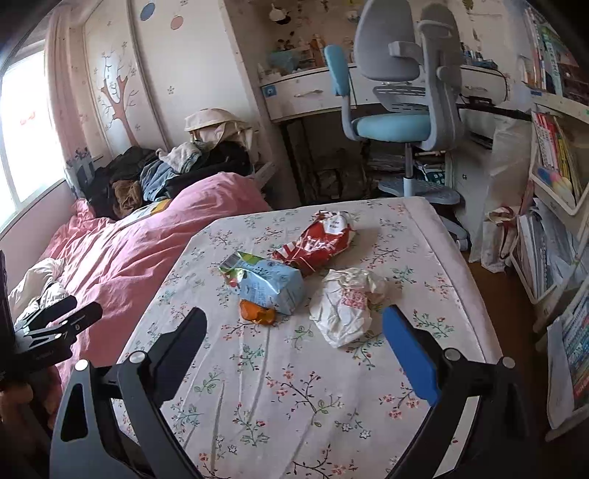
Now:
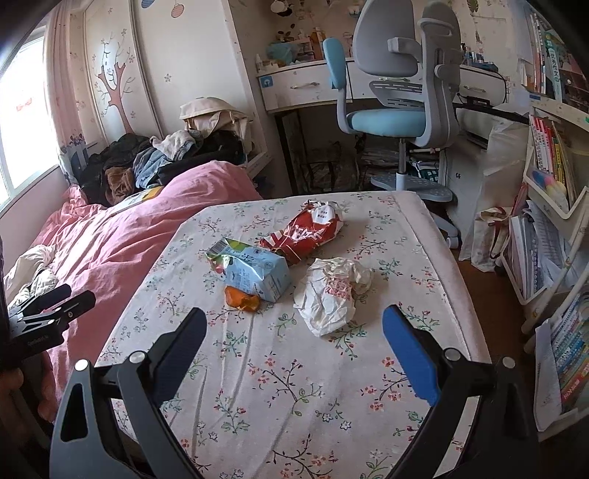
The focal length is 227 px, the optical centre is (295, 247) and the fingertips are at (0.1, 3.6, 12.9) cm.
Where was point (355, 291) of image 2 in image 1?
[371, 301]
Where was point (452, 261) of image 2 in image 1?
[464, 266]
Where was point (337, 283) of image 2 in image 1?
[353, 294]
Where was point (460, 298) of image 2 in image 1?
[473, 302]
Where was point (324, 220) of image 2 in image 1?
[336, 230]
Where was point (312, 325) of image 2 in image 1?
[329, 337]
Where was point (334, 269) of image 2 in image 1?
[349, 280]
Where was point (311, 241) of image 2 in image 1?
[324, 252]
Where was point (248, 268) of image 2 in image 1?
[263, 281]
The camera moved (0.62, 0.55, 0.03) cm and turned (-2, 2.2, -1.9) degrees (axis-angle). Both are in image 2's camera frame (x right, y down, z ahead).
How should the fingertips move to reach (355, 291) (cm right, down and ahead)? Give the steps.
Match in image 1: (371, 301)
Lens distortion: small
Without the rotation = (371, 301) rotated by (2, -2.2, 1.9) degrees = (359, 294)
Disparity in x = 359 - 355 = 4 px, too small to triangulate
Estimated depth ≈ 24.9 cm
Right of the camera ≈ 6.9 cm
Down from the camera ≈ 5.0 cm
Offset = (right, down, depth) - fingertips = (6.9, 5.0, 24.9) - (0.1, 3.6, 12.9) = (6.8, 1.4, 12.0) cm
If I closed now, would that point be between the fingertips? no
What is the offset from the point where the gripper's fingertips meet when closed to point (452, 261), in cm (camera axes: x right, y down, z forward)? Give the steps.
Match in image 1: (464, 266)
Lens distortion: too large to triangulate
Estimated depth ≈ 25.3 cm
Right of the camera ≈ 21.3 cm
Down from the camera ≈ 1.9 cm
Offset = (right, down, depth) - fingertips = (21.3, 1.9, 25.3) - (0.1, 3.6, 12.9) = (21.2, -1.7, 12.4) cm
If I closed now, would that point be between the fingertips? no
